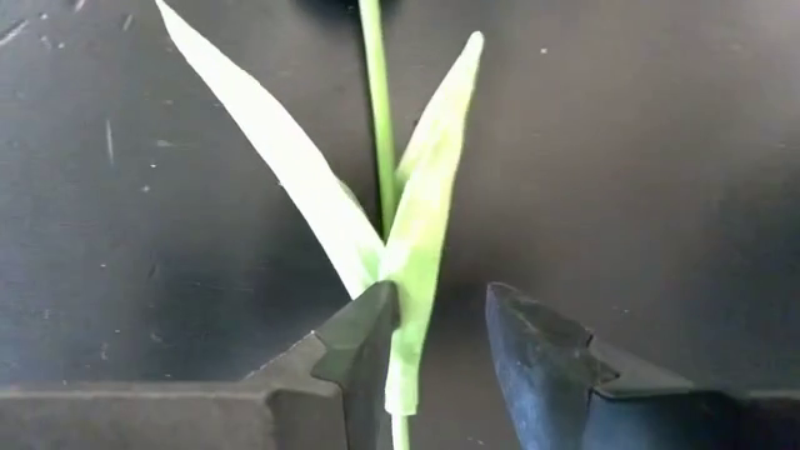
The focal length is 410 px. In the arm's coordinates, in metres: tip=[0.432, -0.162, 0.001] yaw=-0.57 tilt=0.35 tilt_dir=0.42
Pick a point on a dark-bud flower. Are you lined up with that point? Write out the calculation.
Dark-bud flower: at (381, 138)
Where the gripper would land: (441, 299)
Offset right in the picture ≈ -0.017 m
Offset up in the picture ≈ 0.041 m
Picture right, in the arm's axes = (cos(yaw), sin(yaw)) = (cos(-0.57), sin(-0.57)) = (0.842, -0.540)
Picture up, in the arm's axes = (-sin(yaw), cos(yaw)) = (0.540, 0.842)
Move = offset right · picture right + offset up · picture up = -0.017 · (0.842, -0.540) + 0.041 · (0.540, 0.842) = (0.008, 0.044) m
Goal = tip + move = (0.432, -0.162) + (0.008, 0.044) = (0.440, -0.118) m
Length of the move = √(0.008² + 0.044²) = 0.045 m
Lined up (within 0.02 m)? 0.045 ≥ 0.02, so no
